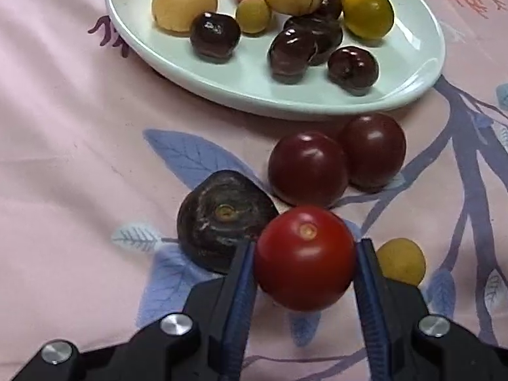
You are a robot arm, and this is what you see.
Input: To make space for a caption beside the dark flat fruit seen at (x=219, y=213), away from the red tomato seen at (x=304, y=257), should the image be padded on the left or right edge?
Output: Left.
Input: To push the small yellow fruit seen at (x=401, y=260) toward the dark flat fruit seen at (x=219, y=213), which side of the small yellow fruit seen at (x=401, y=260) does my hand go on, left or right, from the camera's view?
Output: Right.
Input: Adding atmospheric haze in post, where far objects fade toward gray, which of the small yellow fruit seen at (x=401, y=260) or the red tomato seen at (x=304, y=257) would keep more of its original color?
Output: The red tomato.
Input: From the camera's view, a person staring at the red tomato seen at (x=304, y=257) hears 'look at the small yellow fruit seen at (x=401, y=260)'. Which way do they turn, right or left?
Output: Right.
